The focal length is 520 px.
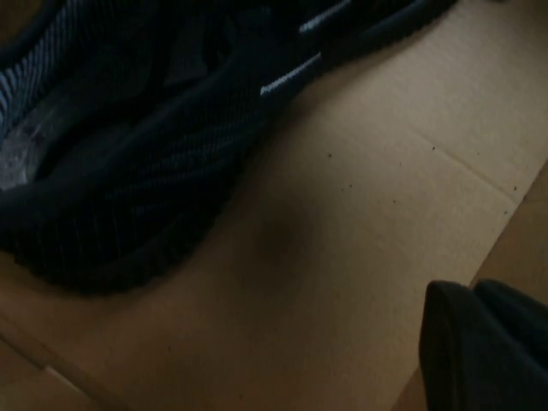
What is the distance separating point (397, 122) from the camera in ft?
0.715

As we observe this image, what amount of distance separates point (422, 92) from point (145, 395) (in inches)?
6.48

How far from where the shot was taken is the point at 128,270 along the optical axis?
203 millimetres

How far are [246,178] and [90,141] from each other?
61mm

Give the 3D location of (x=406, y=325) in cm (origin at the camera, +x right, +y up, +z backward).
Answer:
(5.4, -4.3, -20.7)

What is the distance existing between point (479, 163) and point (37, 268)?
18.1 cm

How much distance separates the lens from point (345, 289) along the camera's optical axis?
0.208 metres

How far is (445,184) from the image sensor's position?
215 millimetres

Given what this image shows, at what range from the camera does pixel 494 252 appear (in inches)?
8.37

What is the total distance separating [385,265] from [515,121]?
0.273ft

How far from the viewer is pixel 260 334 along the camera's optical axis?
0.668ft

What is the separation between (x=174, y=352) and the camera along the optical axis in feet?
0.658

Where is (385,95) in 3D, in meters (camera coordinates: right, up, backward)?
(0.048, 0.051, -0.219)

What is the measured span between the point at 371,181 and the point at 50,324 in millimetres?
138

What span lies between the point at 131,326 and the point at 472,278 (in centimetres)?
13.6

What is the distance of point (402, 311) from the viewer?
0.207 m

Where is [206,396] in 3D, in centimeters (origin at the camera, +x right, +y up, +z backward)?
(-2.4, -6.9, -19.9)

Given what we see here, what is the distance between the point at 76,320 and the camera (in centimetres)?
20.0
